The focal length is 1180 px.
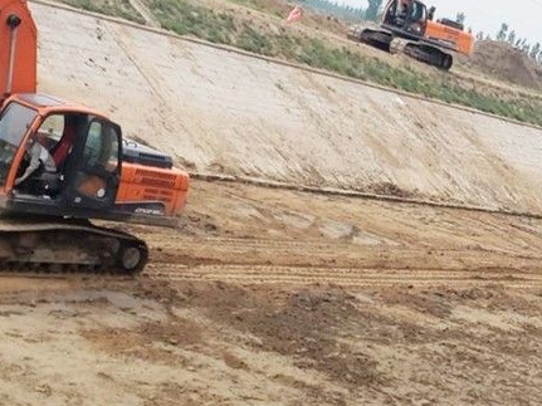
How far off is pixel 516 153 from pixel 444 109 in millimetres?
2973

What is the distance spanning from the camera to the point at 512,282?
21.9m

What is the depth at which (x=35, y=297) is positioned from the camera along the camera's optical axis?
1293 cm

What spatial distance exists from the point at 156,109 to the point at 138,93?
532 mm

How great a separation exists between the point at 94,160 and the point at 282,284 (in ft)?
13.1

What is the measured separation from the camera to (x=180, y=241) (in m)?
17.8

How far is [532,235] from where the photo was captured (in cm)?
3012

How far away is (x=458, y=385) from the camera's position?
45.9ft

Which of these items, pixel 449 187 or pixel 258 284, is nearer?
pixel 258 284

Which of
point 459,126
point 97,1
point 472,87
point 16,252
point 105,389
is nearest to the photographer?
point 105,389

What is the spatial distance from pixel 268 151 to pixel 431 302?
8.65m

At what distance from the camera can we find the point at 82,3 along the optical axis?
2801cm

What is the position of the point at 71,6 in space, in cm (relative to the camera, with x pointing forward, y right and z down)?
(2560, -438, -430)

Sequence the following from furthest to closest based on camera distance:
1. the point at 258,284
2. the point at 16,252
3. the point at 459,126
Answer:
the point at 459,126 > the point at 258,284 > the point at 16,252

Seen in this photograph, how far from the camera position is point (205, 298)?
1484 cm

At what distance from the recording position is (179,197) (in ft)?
49.9

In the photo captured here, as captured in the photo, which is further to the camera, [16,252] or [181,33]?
[181,33]

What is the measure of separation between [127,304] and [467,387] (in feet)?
13.3

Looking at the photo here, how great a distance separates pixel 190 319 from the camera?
13.7 m

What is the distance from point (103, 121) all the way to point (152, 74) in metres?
11.6

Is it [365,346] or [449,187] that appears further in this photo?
[449,187]

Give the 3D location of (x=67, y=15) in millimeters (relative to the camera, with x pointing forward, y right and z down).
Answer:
(24817, -4324, -3977)

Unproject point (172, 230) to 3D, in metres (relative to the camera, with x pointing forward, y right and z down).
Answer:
(18.44, -1.53, 0.43)
